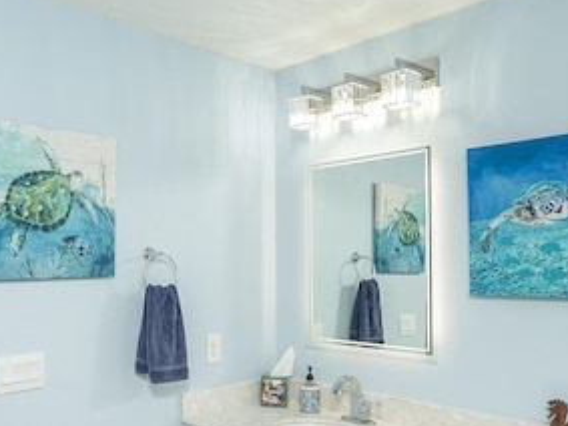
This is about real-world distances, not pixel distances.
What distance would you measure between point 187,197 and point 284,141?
625 millimetres

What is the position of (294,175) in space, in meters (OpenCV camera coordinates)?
(0.03, -0.16, 2.78)

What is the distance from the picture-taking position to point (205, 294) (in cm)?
246

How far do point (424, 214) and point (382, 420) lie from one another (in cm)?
81

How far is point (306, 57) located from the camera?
2.74m

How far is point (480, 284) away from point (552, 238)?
0.27 metres

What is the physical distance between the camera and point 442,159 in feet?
7.67

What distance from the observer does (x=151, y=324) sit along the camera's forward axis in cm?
210

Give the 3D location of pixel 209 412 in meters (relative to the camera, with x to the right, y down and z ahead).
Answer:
(-0.31, 0.84, 2.40)

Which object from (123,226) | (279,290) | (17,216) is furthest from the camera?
(279,290)

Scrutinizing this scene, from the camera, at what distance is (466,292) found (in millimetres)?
2231

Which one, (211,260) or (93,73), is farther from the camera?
(211,260)

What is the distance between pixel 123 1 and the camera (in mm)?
2069

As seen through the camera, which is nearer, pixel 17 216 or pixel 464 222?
pixel 17 216

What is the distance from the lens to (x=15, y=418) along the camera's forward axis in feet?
5.78

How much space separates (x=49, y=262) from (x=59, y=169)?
12.4 inches

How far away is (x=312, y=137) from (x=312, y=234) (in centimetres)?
42

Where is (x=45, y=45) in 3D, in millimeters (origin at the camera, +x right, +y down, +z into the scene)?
(-810, -561, 1978)

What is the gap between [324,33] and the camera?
98.1 inches

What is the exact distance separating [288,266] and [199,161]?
66 centimetres

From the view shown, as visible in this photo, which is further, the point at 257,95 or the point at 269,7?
the point at 257,95

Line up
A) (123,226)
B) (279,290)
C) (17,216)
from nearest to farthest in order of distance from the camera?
1. (17,216)
2. (123,226)
3. (279,290)

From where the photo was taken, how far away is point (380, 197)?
2.49 m
